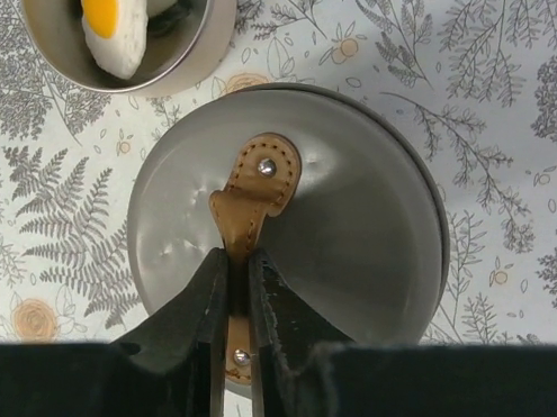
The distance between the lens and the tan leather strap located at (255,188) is 0.14 meters.
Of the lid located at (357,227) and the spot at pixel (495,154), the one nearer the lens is the lid located at (357,227).
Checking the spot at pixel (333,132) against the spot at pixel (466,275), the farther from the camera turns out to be the spot at pixel (466,275).
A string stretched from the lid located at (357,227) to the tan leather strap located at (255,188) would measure 0.03 meters.
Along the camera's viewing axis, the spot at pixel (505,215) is 0.30 meters out.
